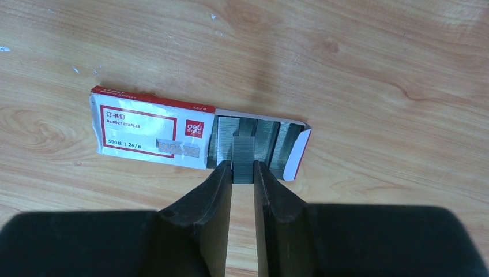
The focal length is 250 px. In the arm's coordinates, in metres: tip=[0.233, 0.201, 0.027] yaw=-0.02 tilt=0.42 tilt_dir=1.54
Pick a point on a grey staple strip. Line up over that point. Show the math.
Grey staple strip: at (243, 142)
Spot straight below the gripper: (232, 167)
Error right in the picture ≈ 0.007 m
Error up in the picture ≈ 0.014 m
Picture right, in the arm's axes = (cos(yaw), sin(yaw)) = (cos(-0.02), sin(-0.02)) = (1.000, -0.020)
Picture up, in the arm's axes = (-sin(yaw), cos(yaw)) = (0.020, 1.000)
Move = error right × picture right + error up × picture up = 0.007 × (1.000, -0.020) + 0.014 × (0.020, 1.000) = (0.007, 0.014) m
Target = tip + move = (0.233, 0.201) + (0.007, 0.014) = (0.240, 0.215) m
Length of the move = √(0.007² + 0.014²) = 0.016 m
Lined up before the move (within 0.02 m)? 0.016 < 0.02, so yes
